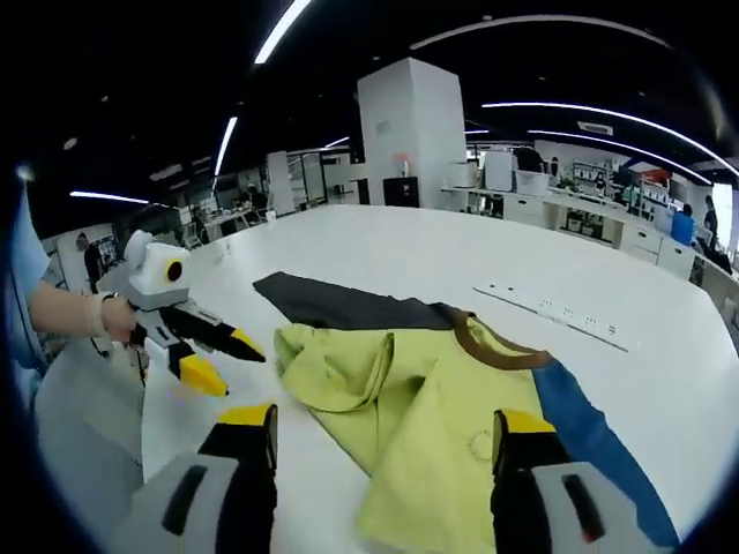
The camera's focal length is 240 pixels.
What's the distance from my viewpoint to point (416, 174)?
244.6 cm
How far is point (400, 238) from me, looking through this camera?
72.0 cm
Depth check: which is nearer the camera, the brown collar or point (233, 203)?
the brown collar
